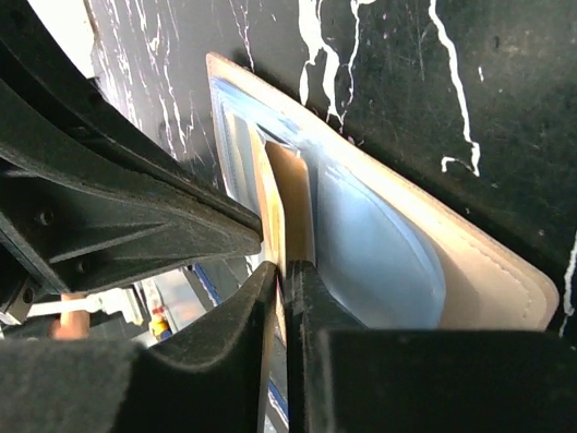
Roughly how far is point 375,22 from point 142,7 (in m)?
0.228

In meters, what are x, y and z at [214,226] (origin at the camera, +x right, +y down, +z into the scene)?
(-0.028, 0.004, 0.164)

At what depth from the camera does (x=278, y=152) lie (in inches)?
5.60

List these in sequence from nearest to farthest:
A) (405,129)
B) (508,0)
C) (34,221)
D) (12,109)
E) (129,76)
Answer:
(508,0) → (405,129) → (12,109) → (34,221) → (129,76)

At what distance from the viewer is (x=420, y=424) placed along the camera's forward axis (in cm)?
2.9

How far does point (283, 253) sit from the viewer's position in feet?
0.485

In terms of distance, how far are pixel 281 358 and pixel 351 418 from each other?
9.42 inches

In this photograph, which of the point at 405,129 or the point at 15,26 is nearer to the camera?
the point at 405,129

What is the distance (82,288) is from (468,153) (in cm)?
15.6

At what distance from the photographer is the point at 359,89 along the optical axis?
112mm

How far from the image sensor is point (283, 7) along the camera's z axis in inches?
5.15

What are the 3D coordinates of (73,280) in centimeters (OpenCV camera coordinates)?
(-8.6, 2.6, 17.4)

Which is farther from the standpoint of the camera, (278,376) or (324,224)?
(278,376)

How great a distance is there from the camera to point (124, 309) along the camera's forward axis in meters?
1.324

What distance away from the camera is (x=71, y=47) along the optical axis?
1.927ft

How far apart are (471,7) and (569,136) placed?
1.14 inches

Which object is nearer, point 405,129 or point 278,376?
point 405,129

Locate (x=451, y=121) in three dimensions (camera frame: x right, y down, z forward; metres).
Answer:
(0.034, -0.020, 0.088)

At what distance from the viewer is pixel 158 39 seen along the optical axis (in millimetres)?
265

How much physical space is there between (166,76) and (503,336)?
280 mm

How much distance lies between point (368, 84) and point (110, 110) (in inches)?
3.93

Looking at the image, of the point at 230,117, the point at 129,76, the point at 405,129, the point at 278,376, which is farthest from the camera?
the point at 129,76

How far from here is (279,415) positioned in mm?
300
